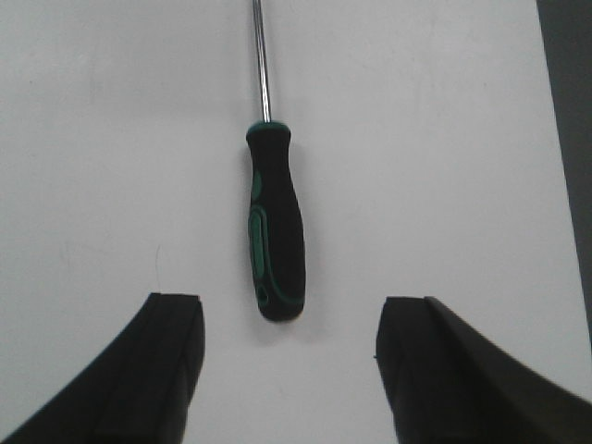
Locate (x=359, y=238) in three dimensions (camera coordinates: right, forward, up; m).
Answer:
(0.038, 0.273, -0.019)

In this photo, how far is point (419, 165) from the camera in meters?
0.28

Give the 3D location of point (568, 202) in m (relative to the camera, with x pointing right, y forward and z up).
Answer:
(0.165, 0.281, 0.002)

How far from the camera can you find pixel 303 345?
0.859ft

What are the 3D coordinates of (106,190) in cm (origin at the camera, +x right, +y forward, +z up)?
(-11.2, 27.4, 1.0)

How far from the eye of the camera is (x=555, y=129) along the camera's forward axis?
0.29m

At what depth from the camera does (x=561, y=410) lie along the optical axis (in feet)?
0.23

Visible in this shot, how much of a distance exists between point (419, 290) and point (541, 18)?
0.20 metres

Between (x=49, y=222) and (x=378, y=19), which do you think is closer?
(x=49, y=222)

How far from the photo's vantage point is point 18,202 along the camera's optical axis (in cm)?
27.1

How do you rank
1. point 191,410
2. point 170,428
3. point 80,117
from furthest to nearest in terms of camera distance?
point 80,117 > point 191,410 > point 170,428

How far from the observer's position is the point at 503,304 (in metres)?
0.27

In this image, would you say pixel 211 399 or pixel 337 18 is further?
pixel 337 18

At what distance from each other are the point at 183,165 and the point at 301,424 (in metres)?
0.16

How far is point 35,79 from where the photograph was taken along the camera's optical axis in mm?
286

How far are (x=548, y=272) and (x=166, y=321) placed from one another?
0.25 metres

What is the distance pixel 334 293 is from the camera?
0.877 ft

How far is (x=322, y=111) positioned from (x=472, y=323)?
0.15 meters

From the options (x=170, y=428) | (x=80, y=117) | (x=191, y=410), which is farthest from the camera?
(x=80, y=117)

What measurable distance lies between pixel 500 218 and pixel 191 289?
0.614ft

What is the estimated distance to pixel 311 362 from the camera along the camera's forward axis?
0.26 m

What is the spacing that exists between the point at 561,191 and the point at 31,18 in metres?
0.35

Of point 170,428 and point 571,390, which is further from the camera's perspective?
point 571,390
